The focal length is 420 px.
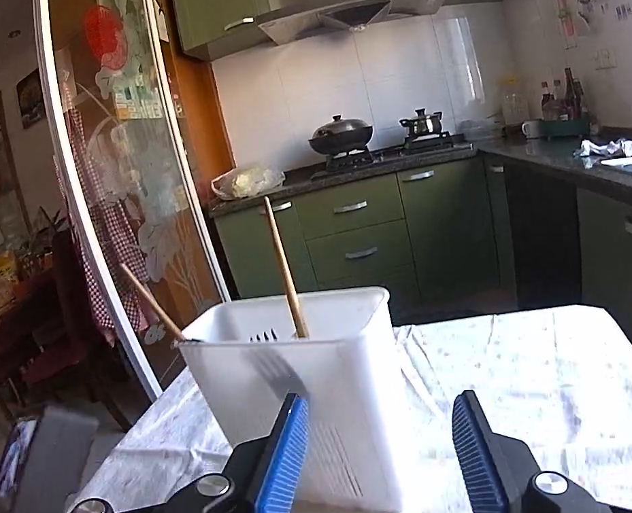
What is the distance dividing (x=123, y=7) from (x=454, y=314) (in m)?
2.101

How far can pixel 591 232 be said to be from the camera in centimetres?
85.4

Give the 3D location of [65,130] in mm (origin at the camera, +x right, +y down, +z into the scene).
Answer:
(-737, -381, 1029)

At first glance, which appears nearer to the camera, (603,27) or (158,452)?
(158,452)

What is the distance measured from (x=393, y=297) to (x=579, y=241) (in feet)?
3.768

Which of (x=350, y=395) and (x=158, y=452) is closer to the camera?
(x=350, y=395)

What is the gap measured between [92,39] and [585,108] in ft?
6.640

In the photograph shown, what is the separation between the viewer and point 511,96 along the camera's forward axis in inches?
82.04

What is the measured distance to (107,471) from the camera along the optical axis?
0.395 meters

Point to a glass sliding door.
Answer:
(106, 162)

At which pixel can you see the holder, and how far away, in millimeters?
[350,346], 215 millimeters

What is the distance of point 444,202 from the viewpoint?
1835mm

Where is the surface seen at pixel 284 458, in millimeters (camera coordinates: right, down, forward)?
(-9, 48, 92)

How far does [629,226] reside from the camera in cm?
63.8

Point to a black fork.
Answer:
[264, 338]

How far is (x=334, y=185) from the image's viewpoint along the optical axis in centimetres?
187.2

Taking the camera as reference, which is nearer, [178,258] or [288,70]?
[178,258]

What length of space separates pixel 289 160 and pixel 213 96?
61.2 centimetres

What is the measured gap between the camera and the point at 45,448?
5.47 inches

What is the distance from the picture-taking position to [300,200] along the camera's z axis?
6.255ft
